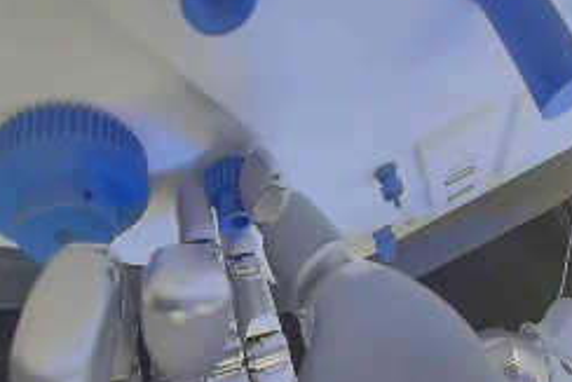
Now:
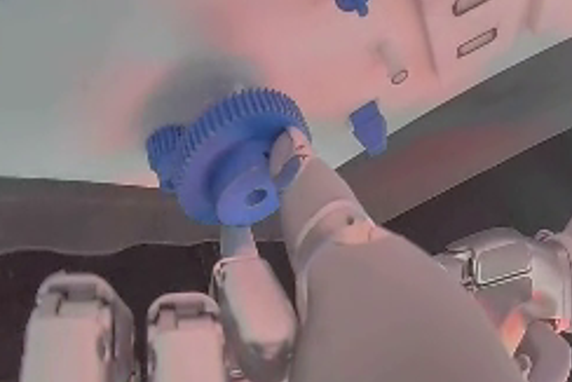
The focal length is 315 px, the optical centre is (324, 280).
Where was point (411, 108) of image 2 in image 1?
[413, 227]
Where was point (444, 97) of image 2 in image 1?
[436, 217]
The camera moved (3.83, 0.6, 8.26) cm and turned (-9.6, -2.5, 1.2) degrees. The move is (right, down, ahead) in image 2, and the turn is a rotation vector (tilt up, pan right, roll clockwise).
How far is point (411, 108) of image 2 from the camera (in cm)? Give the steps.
Same point in image 1: (413, 227)
Lens distortion: too large to triangulate
Depth by eye ≈ 22.4 cm
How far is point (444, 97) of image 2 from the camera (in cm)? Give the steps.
Same point in image 1: (436, 217)
Lens distortion: too large to triangulate
Depth by eye ≈ 22.2 cm
